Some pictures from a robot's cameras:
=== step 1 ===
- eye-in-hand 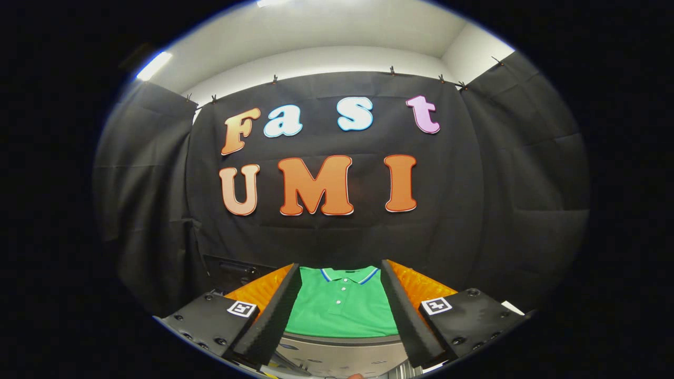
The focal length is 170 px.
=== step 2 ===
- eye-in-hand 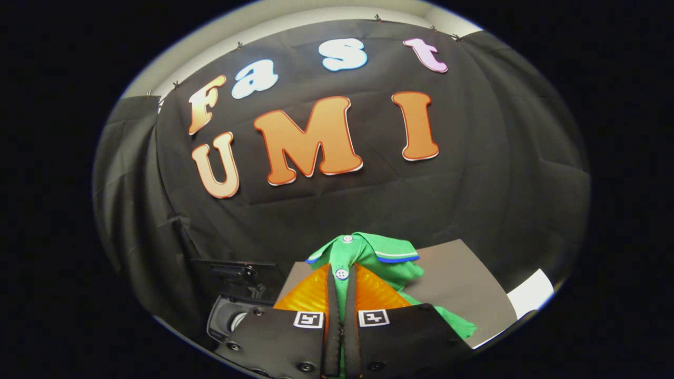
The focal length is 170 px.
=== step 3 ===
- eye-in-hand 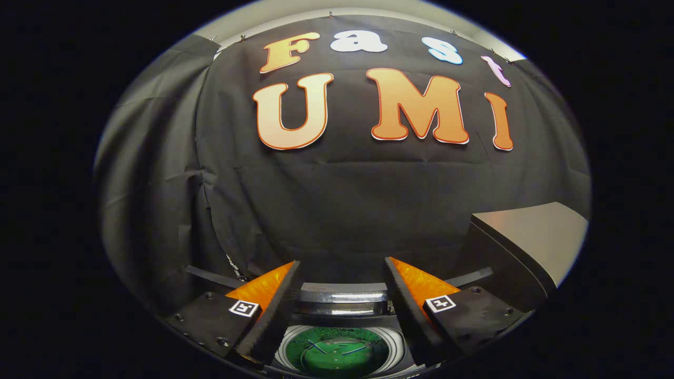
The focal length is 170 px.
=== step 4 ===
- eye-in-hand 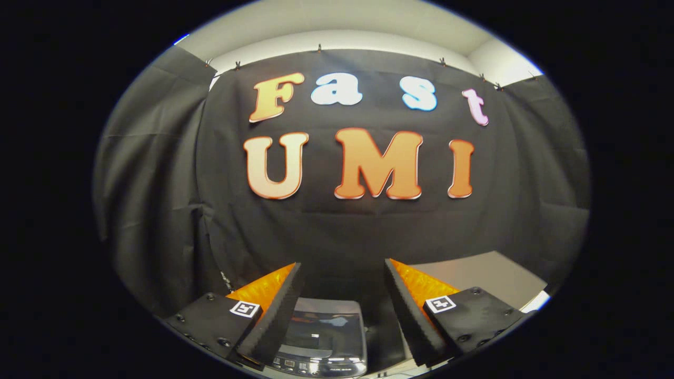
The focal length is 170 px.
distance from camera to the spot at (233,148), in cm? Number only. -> 70.9
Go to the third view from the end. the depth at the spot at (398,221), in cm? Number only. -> 68.6
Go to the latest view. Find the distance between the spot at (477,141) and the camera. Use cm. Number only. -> 63.7
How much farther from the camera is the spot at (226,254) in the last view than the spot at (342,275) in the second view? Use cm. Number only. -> 62.1
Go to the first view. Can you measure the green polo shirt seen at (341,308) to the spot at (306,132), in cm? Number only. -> 88.4
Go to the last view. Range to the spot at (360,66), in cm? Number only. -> 64.7
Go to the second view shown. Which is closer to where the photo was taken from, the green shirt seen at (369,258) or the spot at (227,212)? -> green shirt seen at (369,258)
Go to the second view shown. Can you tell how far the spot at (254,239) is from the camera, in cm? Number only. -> 74.9
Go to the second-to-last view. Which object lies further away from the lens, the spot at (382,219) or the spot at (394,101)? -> spot at (382,219)
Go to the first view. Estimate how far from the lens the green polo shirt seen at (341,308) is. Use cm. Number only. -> 28.5
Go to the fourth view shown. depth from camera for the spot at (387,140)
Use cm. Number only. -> 66.2
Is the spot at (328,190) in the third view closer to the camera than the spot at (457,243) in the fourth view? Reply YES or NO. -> YES
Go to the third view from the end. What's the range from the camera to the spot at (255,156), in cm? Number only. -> 60.8
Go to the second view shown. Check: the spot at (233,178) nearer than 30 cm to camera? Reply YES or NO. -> NO
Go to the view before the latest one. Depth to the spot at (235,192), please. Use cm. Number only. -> 63.8
